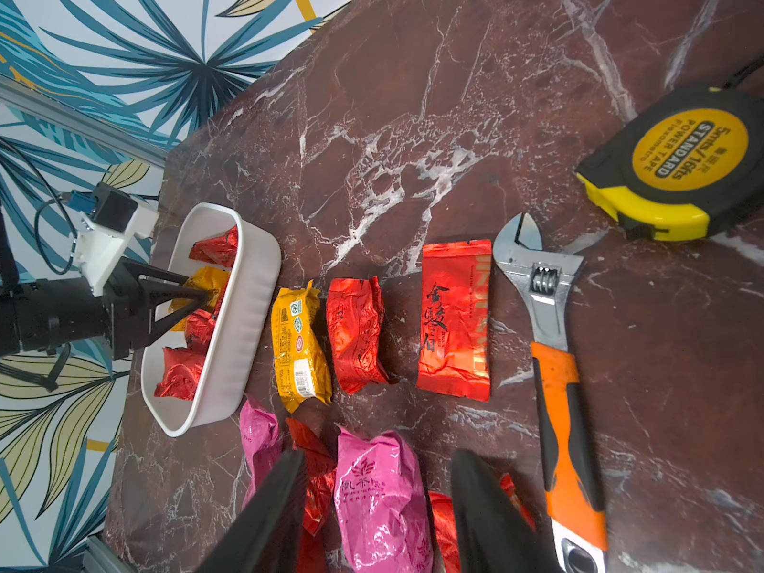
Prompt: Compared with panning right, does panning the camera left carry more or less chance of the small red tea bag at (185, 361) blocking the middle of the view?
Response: more

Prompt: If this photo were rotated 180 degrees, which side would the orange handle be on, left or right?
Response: left

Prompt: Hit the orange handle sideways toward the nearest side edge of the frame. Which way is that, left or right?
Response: right

